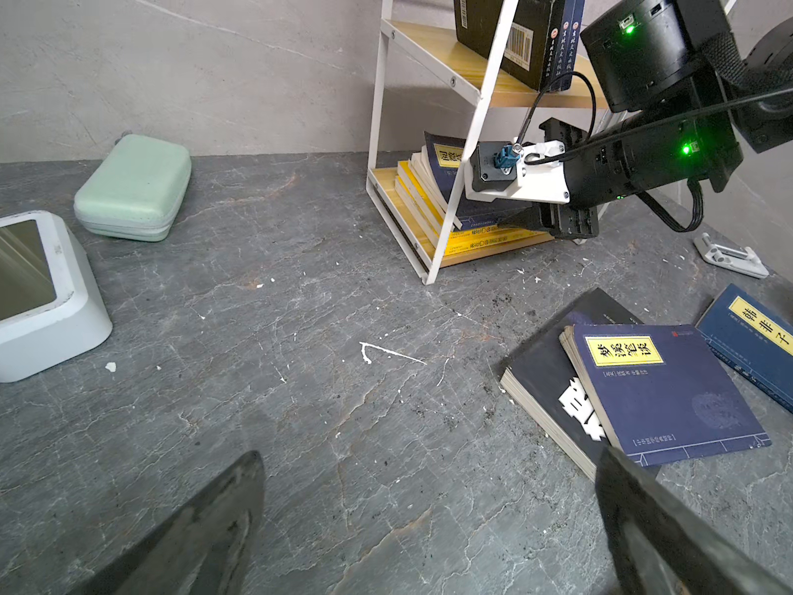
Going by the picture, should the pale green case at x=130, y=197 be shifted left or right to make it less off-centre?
right
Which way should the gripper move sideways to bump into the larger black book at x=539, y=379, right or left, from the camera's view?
right
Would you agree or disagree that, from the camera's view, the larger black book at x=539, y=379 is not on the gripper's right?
disagree
